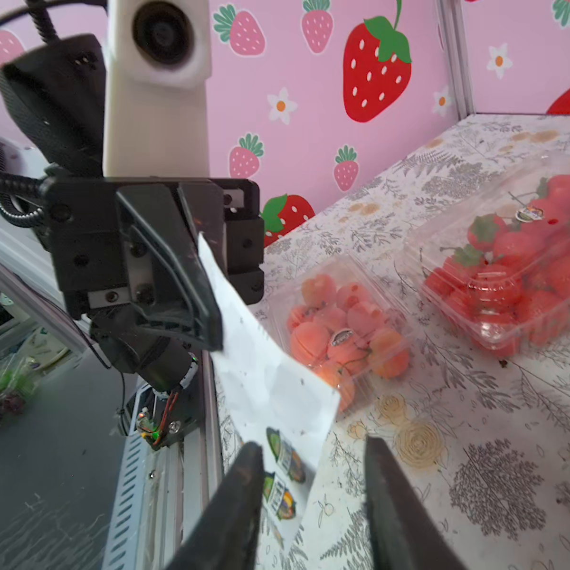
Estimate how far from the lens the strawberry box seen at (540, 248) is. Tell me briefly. About 28.7 cm.
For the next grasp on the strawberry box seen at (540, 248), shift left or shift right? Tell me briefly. Right, judging by the image.
